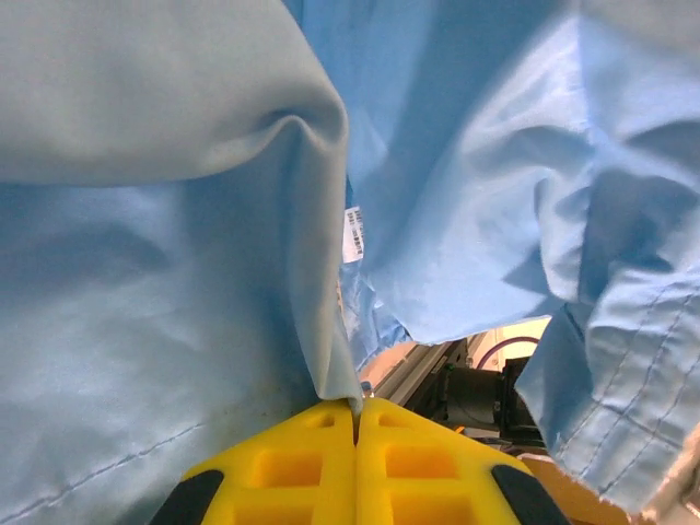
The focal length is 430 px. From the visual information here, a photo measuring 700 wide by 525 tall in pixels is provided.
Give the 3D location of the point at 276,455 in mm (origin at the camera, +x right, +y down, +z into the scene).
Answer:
(-12, 32, 72)

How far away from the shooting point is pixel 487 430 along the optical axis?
1.439 ft

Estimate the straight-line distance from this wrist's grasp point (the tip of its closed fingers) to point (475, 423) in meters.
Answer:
0.39

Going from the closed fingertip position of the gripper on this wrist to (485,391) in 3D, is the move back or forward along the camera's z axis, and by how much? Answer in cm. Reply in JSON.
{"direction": "forward", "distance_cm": 34.4}

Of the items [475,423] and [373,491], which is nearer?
[373,491]

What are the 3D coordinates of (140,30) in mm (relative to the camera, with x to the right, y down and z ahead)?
(-37, -41, 75)

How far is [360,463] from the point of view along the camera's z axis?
6.6cm

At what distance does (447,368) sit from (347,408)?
0.42 metres

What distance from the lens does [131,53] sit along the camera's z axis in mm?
75

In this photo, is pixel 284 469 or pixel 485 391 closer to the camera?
pixel 284 469

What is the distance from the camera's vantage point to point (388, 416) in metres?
0.08

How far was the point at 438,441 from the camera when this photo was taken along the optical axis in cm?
7.2

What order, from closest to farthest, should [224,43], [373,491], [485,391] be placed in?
1. [373,491]
2. [224,43]
3. [485,391]

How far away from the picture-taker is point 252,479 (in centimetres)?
6.3

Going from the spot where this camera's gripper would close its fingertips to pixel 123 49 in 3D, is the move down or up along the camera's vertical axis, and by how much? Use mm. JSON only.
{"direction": "up", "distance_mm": 72}

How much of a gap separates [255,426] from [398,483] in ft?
0.16

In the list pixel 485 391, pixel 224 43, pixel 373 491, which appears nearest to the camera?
pixel 373 491

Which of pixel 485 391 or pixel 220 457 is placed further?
pixel 485 391

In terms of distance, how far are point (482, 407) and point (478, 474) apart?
0.41 metres

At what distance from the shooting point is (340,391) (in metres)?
0.09

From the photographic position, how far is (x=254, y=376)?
9.8 cm

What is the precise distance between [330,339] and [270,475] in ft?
0.10

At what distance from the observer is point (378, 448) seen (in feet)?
0.23

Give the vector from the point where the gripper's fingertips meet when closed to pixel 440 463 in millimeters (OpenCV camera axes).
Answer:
(13, -1, -22)

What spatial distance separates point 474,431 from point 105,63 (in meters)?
0.47

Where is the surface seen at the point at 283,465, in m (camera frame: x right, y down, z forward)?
(-0.011, 0.035, 0.073)
